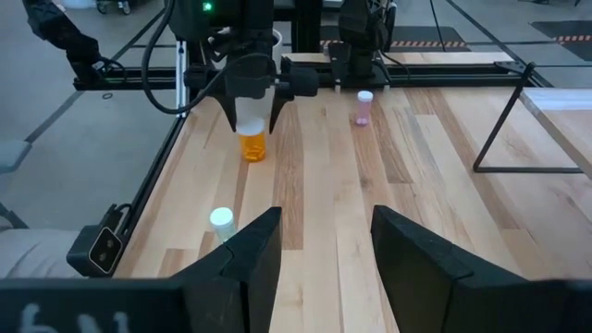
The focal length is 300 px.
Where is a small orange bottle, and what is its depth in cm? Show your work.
Pixel: (250, 129)
Endpoints: (240, 140), (265, 140)
Size in the image = 265 − 240 = 25 px
Real size ≈ 3.7 cm
Depth = focal length × real size ÷ size in the image = 300 × 3.7 ÷ 25 = 44.4 cm
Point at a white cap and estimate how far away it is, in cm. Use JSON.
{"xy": [364, 95], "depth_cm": 53.3}
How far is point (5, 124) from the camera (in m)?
1.956
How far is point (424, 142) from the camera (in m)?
0.529
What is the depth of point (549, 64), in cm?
254.8
